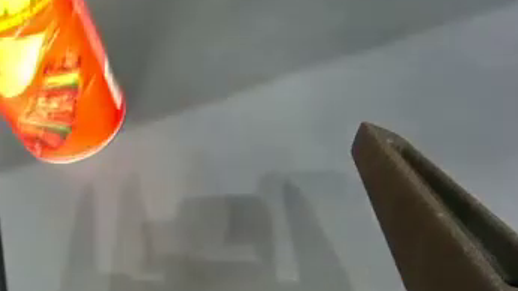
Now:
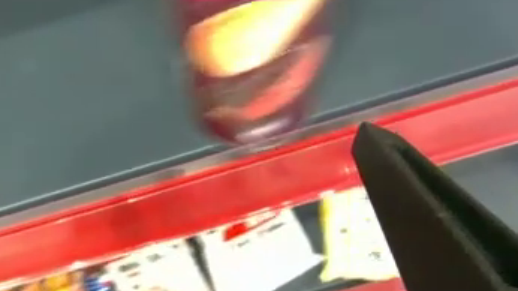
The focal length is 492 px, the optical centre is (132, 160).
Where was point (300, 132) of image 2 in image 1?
out of view
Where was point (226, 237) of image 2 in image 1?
hidden
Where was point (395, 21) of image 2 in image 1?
out of view
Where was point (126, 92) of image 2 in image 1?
out of view
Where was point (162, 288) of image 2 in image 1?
out of view
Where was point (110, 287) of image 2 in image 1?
out of view
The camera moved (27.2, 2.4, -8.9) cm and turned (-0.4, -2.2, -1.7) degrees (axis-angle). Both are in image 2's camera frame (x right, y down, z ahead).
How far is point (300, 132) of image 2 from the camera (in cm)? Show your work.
Same point in image 1: out of view, so can't triangulate
Estimated depth ≈ 26.1 cm
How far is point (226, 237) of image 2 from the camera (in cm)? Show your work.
Same point in image 1: hidden, so can't triangulate
Estimated depth ≈ 63.4 cm
